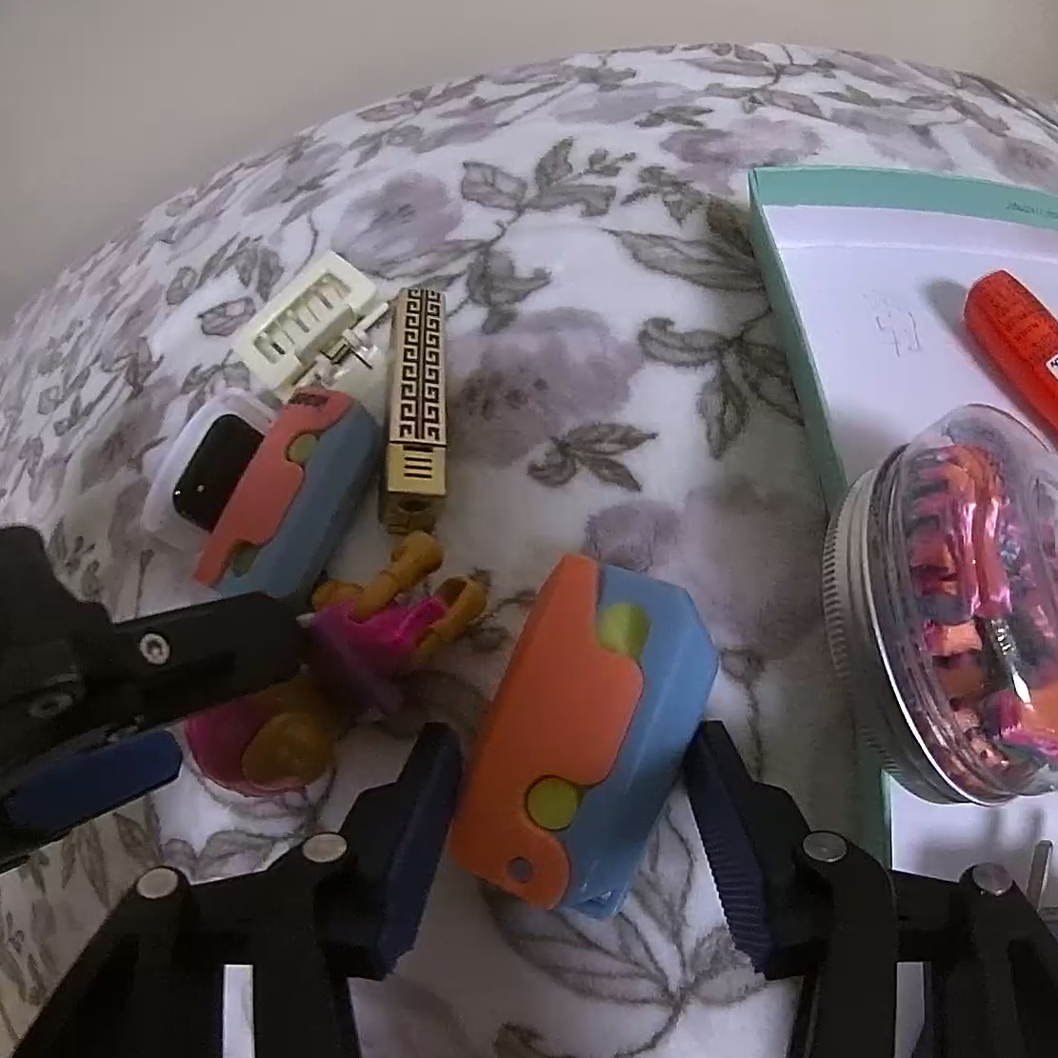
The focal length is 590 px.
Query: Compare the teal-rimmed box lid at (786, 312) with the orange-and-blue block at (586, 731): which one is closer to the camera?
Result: The nearer one is the orange-and-blue block.
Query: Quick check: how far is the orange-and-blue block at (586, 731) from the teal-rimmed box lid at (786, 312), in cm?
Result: Estimated: 11.2 cm.
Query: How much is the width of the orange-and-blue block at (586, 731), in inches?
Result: Best guess: 1.6 in.
